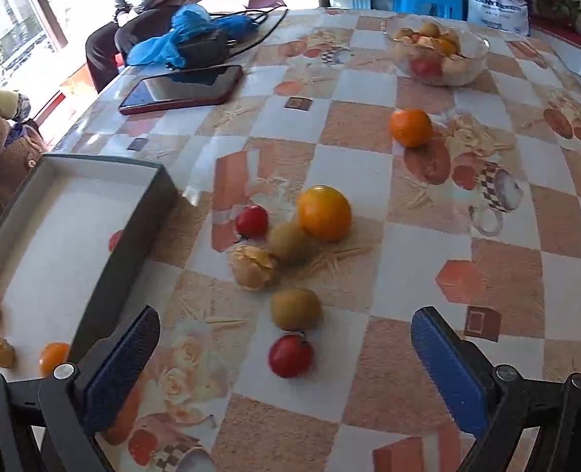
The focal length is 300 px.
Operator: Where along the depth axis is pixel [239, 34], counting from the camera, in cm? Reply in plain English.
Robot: The camera sees pixel [239, 34] at a depth of 36.0 cm.
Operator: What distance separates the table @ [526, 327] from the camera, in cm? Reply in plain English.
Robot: Looking through the camera, the table @ [526, 327] is about 14.5 cm away.
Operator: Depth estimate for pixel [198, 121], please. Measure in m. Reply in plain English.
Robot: Pixel [198, 121] is at a depth of 0.287 m.
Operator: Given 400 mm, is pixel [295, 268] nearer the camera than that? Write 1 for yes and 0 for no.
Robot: 1
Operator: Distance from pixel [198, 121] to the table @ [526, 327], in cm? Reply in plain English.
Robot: Measured point to point, the table @ [526, 327] and pixel [198, 121] are 33.7 cm apart.
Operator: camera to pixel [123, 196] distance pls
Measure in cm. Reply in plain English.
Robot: The depth of pixel [123, 196] is 24.4 cm.
